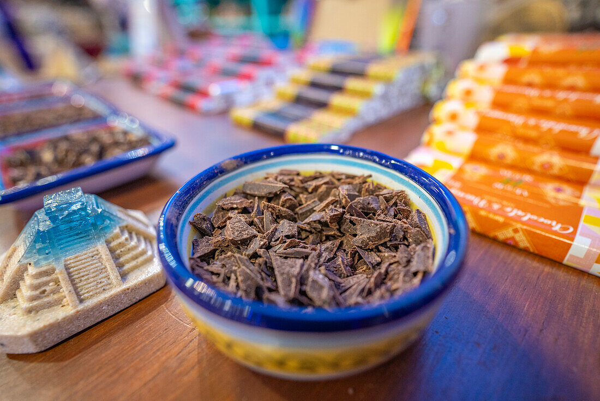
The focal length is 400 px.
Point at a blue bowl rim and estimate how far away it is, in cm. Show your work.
Pixel: (316, 314)
Edge pixels: (160, 254), (464, 249)
Size in pixels = √((464 − 160)² + (254 − 249)²) = 304 px
Real size ≈ 11.1 cm
Depth = focal length × real size / size in pixels = 400 × 11.1 / 304 = 14.6 cm
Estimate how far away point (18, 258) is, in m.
0.202
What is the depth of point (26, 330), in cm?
18.5
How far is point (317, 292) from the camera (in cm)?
16.8
